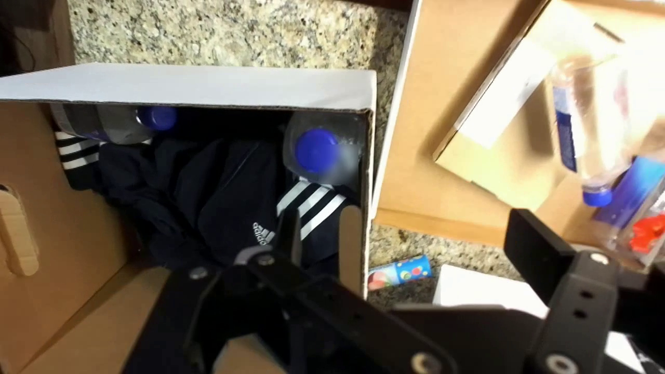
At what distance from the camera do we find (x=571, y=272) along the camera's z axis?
0.106 metres

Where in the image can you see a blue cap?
(597, 197)

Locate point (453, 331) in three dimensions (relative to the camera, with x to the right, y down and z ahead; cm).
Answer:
(2.8, 3.4, 8.9)

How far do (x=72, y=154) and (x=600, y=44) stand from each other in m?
0.647

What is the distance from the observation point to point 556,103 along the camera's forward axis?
446 mm

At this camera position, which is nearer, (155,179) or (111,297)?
(155,179)

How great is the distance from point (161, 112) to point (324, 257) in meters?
0.221

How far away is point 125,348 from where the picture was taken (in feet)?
1.519

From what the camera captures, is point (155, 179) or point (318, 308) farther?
point (155, 179)

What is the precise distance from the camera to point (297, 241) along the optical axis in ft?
0.446

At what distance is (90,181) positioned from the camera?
0.498m

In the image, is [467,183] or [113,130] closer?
[113,130]

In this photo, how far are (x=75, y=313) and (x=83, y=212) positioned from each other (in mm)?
136

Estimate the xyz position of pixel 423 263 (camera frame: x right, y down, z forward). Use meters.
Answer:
(0.137, 0.117, 0.590)

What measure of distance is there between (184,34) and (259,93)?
0.863 feet

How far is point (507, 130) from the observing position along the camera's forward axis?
49.1 cm

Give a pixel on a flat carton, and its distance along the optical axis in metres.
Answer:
(511, 98), 0.475 metres

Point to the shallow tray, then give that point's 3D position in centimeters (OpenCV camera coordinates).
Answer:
[442,67], at (13.8, -15.6, 49.1)

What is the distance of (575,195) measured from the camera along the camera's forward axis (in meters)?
0.546

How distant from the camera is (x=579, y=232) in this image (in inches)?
22.38
